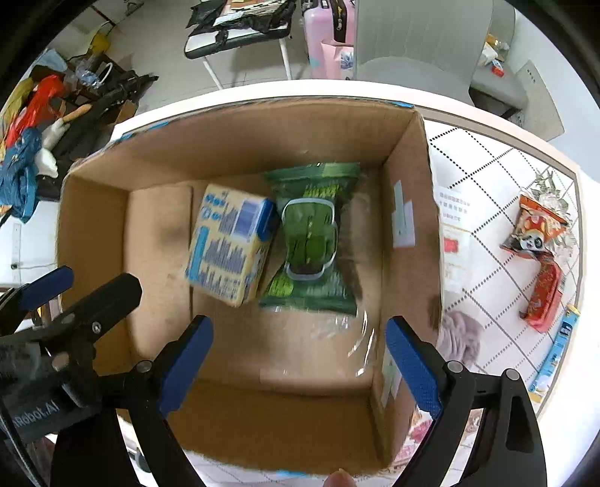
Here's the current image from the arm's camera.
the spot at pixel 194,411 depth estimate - 6.9 in
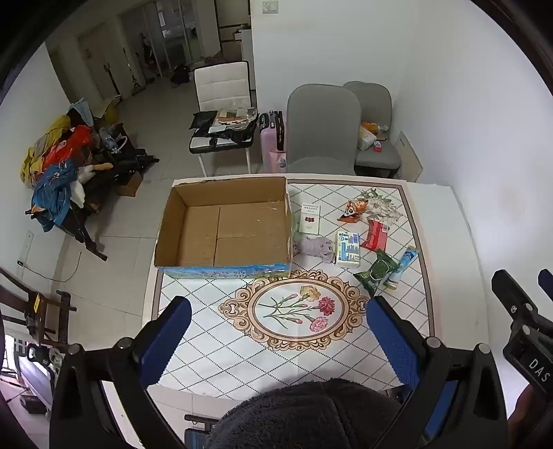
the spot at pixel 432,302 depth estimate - 19.7 in
